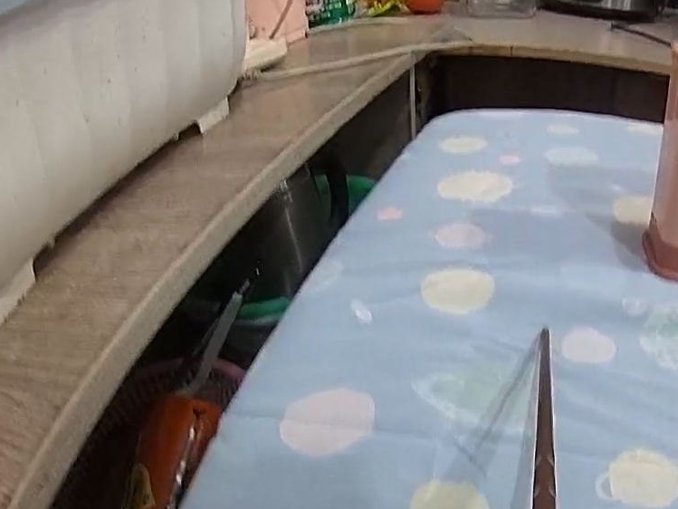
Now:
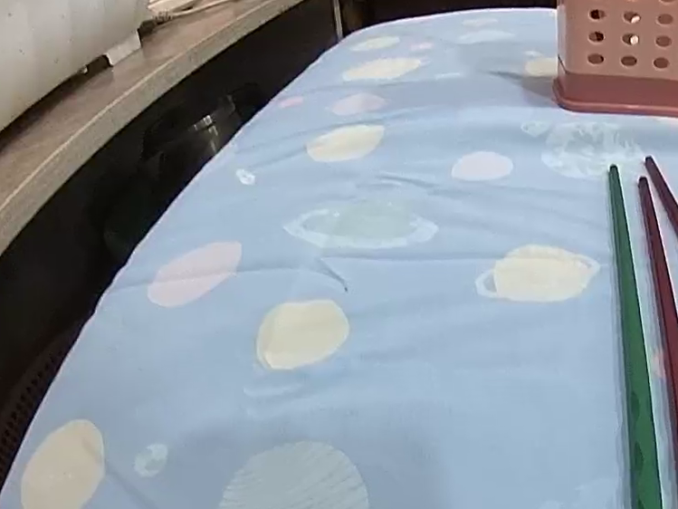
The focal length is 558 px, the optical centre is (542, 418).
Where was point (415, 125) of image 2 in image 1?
[521, 279]
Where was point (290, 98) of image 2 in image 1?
[388, 207]
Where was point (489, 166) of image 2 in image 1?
[595, 346]
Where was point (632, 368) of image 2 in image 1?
out of view
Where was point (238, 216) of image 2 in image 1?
[362, 362]
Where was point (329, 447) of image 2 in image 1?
out of view
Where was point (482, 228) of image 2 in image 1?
[595, 423]
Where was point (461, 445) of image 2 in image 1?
out of view
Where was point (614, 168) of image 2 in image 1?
out of view
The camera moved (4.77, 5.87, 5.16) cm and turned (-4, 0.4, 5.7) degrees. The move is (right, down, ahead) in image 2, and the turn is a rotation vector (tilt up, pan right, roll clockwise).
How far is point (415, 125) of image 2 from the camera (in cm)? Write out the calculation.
In image 1: (521, 279)
Lens distortion: too large to triangulate
Depth: about 28.1 cm
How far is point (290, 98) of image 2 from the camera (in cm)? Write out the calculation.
In image 1: (388, 207)
Lens distortion: too large to triangulate
Depth: about 32.9 cm
